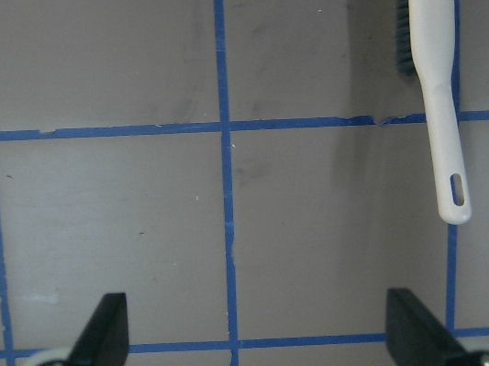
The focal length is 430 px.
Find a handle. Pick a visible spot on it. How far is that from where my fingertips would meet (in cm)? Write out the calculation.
Where the fingertips would meet: pixel (254, 300), depth ≈ 16.0 cm
Handle: pixel (452, 189), depth ≈ 36.1 cm
Ahead = object depth - fingertip depth = 36.1 - 16.0 = 20.1 cm
Right of the fingertips ≈ 18.3 cm
Down from the fingertips ≈ -2.2 cm
Total distance = √(ahead² + right² + down²) = √(20.1² + 18.3² + (-2.2)²) = 27.3 cm
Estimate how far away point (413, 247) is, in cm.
45.4
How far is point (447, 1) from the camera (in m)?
0.377
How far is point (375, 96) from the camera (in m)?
0.435
